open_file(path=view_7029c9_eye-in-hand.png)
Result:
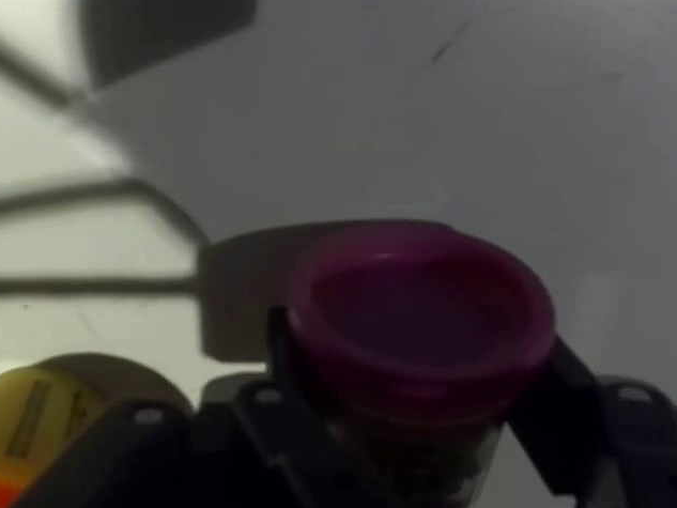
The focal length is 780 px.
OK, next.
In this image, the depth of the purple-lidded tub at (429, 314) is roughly 0.161 metres.
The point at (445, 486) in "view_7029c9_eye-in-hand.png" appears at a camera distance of 0.155 metres.
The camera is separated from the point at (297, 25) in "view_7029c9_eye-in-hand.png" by 0.155 metres.
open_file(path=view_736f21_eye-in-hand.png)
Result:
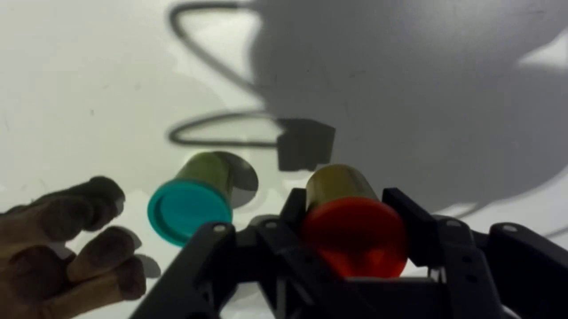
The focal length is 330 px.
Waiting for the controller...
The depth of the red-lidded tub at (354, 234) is 0.141 metres.
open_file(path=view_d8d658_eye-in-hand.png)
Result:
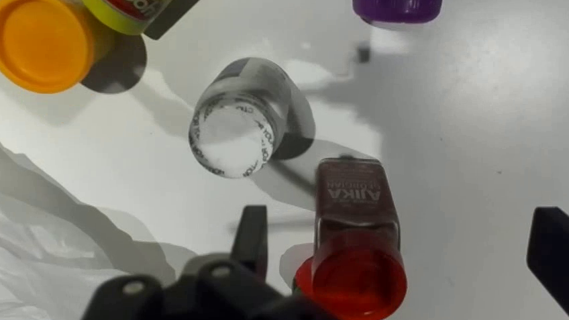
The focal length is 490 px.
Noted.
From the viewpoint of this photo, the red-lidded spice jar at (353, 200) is 0.256 metres away.
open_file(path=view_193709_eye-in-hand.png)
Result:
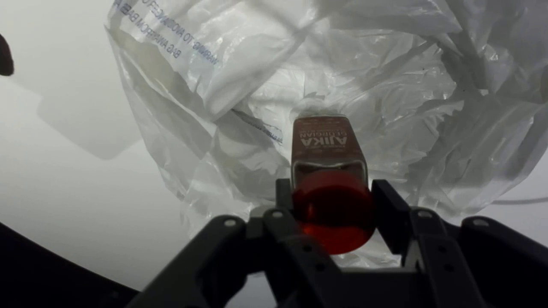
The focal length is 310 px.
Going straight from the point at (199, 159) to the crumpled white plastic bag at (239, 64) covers 0.090 metres.
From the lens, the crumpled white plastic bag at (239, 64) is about 0.238 metres away.
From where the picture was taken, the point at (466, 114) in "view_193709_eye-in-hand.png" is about 0.248 metres away.
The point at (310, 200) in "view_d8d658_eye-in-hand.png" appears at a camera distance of 0.329 metres.
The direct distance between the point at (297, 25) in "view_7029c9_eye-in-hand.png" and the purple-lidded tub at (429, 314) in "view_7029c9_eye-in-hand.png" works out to 0.064 metres.
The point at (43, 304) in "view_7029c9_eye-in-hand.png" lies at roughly 0.175 metres from the camera.
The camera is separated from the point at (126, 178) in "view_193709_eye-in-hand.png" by 0.357 metres.
